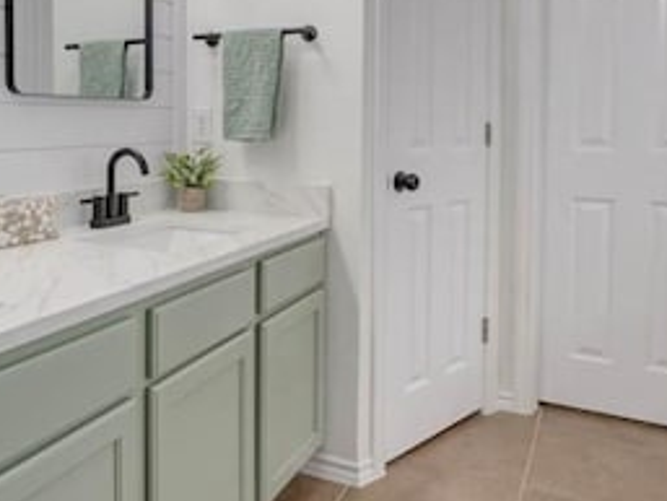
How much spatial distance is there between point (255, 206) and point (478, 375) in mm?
1188

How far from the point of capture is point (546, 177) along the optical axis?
119 inches

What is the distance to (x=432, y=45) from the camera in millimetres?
2545

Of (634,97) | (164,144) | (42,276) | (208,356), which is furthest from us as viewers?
(634,97)

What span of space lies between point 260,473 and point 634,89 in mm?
1950

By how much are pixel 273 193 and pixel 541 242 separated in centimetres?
119

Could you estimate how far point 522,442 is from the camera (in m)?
2.89

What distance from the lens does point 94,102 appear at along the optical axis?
206cm

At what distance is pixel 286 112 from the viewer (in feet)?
7.74

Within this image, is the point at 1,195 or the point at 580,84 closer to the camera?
the point at 1,195

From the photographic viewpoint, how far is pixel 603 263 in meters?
3.02

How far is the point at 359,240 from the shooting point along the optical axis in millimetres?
2340

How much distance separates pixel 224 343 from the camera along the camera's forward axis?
1761mm

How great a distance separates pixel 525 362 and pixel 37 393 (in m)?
2.29

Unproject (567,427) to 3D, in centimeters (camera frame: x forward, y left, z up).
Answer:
(303, -83, -62)

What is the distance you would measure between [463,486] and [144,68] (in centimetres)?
167

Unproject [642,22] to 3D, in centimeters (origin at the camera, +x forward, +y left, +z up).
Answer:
(281, -111, 86)

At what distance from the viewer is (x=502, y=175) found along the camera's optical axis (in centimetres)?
297

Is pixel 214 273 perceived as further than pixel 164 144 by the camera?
No

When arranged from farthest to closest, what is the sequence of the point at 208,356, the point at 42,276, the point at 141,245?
1. the point at 141,245
2. the point at 208,356
3. the point at 42,276

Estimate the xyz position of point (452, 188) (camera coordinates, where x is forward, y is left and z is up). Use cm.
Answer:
(275, -41, 24)

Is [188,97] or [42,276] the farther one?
[188,97]

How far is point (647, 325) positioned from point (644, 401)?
28cm
